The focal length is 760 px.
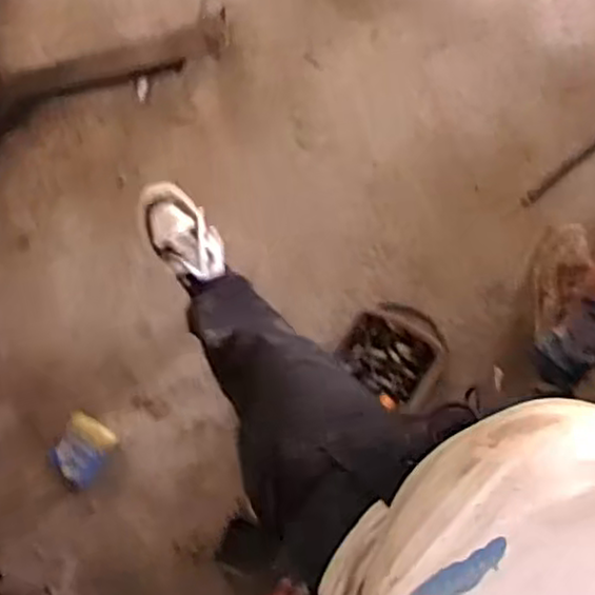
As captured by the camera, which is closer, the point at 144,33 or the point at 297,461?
the point at 297,461

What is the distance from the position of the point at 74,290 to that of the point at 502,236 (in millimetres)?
826

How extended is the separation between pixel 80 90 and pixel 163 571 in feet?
3.00

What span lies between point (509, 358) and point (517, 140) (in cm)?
41.0

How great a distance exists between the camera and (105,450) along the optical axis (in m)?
1.42

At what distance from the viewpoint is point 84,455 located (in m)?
1.39

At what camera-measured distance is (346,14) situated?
56.50 inches

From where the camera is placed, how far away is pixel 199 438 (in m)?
1.44

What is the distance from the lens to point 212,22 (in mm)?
1418

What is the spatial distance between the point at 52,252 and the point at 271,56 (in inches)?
21.71

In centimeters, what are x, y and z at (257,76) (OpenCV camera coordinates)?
(-7.3, -40.7, 143.5)

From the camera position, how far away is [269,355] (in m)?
0.93

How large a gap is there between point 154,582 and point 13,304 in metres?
0.59

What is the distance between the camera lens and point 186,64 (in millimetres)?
1437

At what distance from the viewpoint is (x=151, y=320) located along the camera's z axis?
1.49 meters

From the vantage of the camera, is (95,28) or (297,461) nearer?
(297,461)

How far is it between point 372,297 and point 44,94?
70.6 cm

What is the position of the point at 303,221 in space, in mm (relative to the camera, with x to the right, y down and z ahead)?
(12, -143, 1460)

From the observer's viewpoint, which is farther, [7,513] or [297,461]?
[7,513]

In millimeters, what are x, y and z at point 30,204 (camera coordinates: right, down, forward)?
(-500, -172, 1451)

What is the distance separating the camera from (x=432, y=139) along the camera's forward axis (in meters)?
1.42
